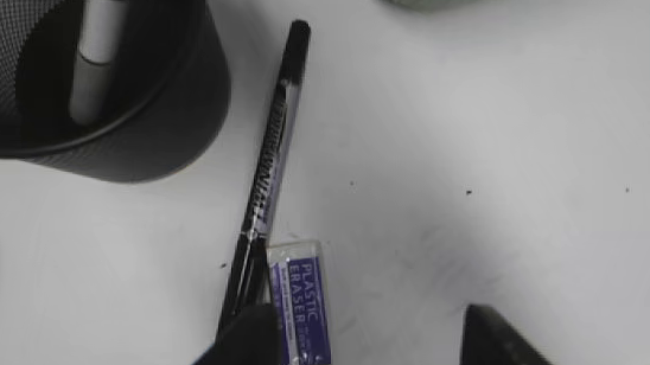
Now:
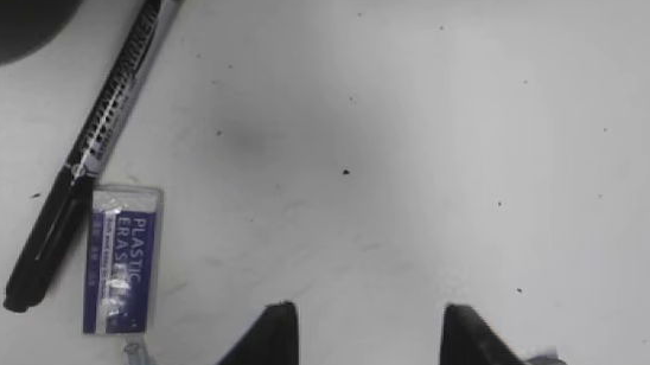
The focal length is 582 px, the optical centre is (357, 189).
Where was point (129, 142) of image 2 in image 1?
[284, 206]
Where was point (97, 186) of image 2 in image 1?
[268, 246]
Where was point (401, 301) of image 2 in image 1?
[556, 301]
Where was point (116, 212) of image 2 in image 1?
[287, 261]
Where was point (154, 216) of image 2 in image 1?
[317, 261]
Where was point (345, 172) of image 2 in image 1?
[468, 192]
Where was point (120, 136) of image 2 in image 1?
[277, 202]
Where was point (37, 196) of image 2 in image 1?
[224, 266]
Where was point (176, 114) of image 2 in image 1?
[315, 175]
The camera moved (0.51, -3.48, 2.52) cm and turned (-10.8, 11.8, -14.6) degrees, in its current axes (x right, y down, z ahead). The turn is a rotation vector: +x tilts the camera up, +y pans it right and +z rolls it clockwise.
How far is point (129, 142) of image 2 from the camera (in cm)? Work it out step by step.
Same point in image 1: (284, 206)
Lens distortion: small
Corrected for the turn = (284, 206) rotated by (10.8, -11.8, 14.6) degrees = (168, 58)
Disparity in y = 58 - 142 = -84 px
Pixels from centre = 58 - 189 = -131 px
Depth = (focal length · move down - pixels from centre · move ahead) / disparity = (582 · (-3.48) - (-131) · 2.52) / (-84) = (-2025.36 - (-330.12)) / (-84) = -1695.24 / (-84) = 20.2 cm
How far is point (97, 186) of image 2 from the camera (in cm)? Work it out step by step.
Same point in image 1: (268, 246)
Lens distortion: small
Corrected for the turn = (268, 246) rotated by (10.8, -11.8, 14.6) degrees = (142, 95)
Disparity in y = 95 - 186 = -91 px
Pixels from centre = 95 - 189 = -94 px
Depth = (focal length · move down - pixels from centre · move ahead) / disparity = (582 · (-3.48) - (-94) · 2.52) / (-91) = (-2025.36 - (-236.88)) / (-91) = -1788.48 / (-91) = 19.7 cm
